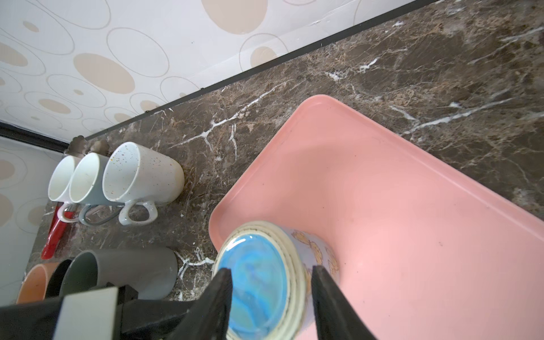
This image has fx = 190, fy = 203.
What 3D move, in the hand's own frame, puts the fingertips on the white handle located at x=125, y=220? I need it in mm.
208mm to the left, then 98mm down, then 153mm forward

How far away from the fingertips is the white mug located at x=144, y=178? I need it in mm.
roughly 274mm

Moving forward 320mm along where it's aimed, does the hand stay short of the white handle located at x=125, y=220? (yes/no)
no

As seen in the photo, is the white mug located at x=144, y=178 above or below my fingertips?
above

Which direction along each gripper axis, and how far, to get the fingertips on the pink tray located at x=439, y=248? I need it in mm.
171mm to the right, then 67mm down, then 74mm forward

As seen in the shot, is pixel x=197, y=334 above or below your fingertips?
below

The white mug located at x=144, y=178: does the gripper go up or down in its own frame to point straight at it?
down

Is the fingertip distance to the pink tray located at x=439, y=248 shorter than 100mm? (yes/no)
no

